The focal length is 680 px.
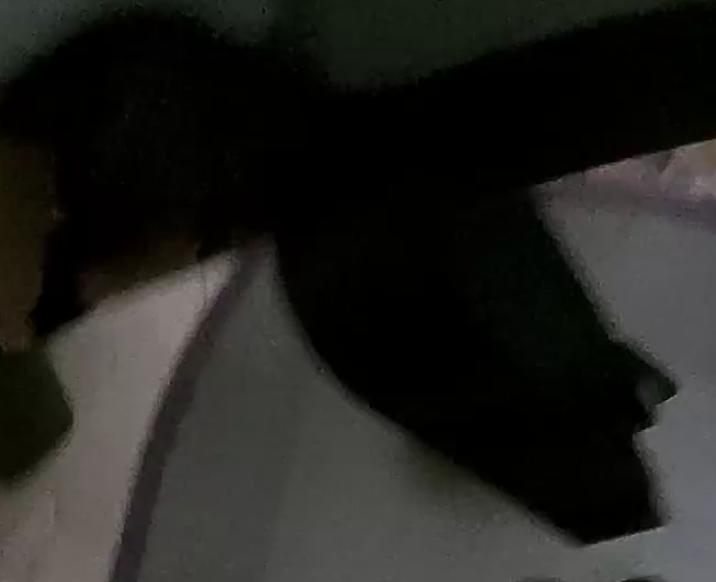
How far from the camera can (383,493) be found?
0.329 m

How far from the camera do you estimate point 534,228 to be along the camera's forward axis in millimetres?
82

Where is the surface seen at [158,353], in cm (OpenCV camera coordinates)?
(-31.9, 8.9, 105.3)

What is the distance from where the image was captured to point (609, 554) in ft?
0.955

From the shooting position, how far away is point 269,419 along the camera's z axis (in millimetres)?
309

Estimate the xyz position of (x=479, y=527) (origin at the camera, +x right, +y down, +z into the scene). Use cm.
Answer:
(6.0, 11.5, 31.3)

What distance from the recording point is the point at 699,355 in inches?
14.09

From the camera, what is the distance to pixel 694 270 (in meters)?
0.329

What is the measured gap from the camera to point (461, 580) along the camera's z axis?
29.3 cm

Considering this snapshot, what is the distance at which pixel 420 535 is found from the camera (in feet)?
1.025

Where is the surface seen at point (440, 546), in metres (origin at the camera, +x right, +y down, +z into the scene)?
(0.039, 0.122, 0.307)

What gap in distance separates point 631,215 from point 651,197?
0.050 feet

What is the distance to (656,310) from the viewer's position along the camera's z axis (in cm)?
35.5
